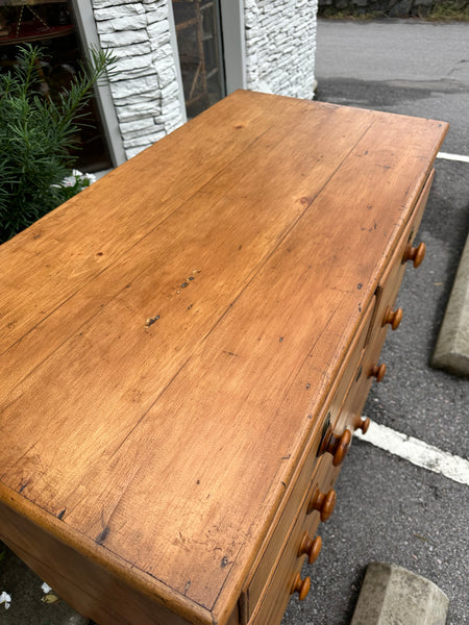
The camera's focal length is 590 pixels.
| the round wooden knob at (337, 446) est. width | 0.044m |
